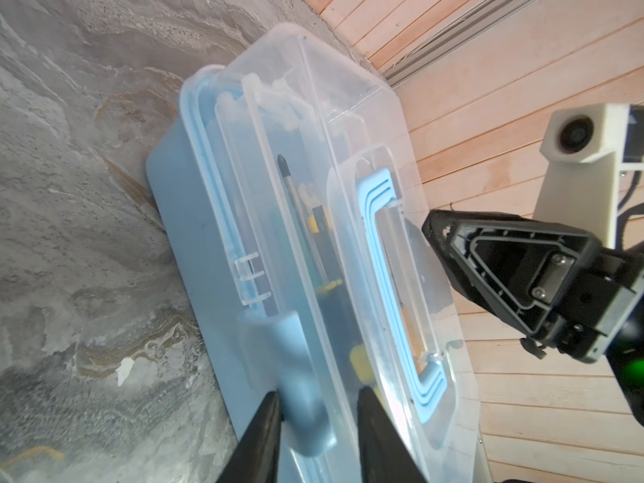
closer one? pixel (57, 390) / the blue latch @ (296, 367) The blue latch @ (296, 367).
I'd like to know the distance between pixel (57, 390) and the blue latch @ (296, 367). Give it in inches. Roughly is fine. 5 inches.
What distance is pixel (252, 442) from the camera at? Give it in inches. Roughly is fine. 3 inches.
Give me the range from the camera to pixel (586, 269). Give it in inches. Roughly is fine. 6 inches.
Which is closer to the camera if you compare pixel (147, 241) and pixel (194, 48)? Pixel (147, 241).
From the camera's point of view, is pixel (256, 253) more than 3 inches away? Yes.
